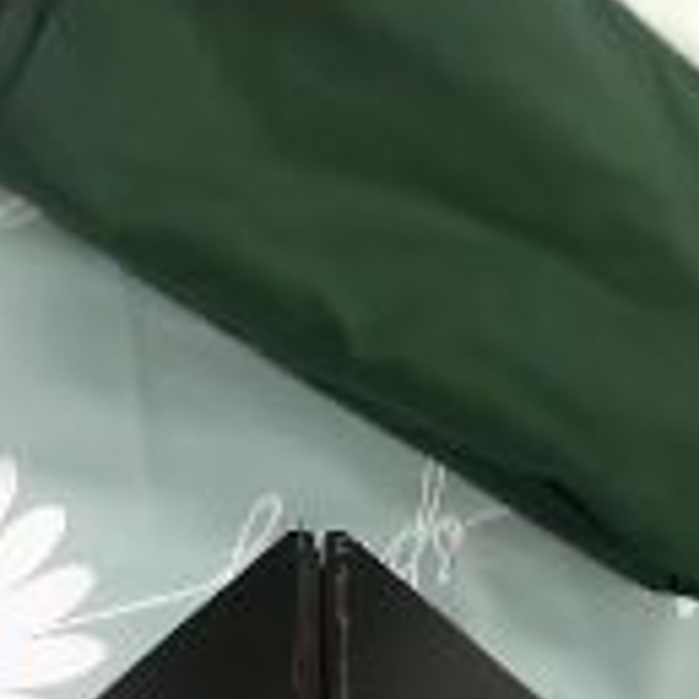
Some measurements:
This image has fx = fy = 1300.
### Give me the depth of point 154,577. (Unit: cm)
37.0 cm.

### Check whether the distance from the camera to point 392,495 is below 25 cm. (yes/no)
No.

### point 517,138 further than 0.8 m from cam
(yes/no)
No.

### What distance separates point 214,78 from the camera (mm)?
386 mm.

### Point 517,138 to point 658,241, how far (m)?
0.076 m.

